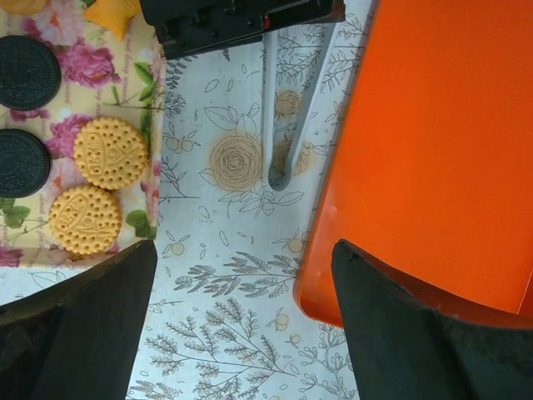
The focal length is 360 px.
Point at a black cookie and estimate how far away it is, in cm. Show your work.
Position in the image: (21, 71)
Edges: (20, 36), (20, 110)
Span in pixels = 110 − 36 = 74 px
Actual span ≈ 4.6 cm
Depth = focal length × actual span / span in pixels = 360 × 4.6 / 74 = 22.4 cm
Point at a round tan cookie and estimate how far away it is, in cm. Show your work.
Position in the image: (109, 145)
Edges: (82, 128), (137, 177)
Span in pixels = √((137 − 82)² + (177 − 128)²) = 74 px
Actual span ≈ 4.7 cm
Depth = focal length × actual span / span in pixels = 360 × 4.7 / 74 = 22.9 cm
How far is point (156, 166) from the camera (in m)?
0.244
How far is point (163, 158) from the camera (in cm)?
25.9
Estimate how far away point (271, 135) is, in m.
0.266
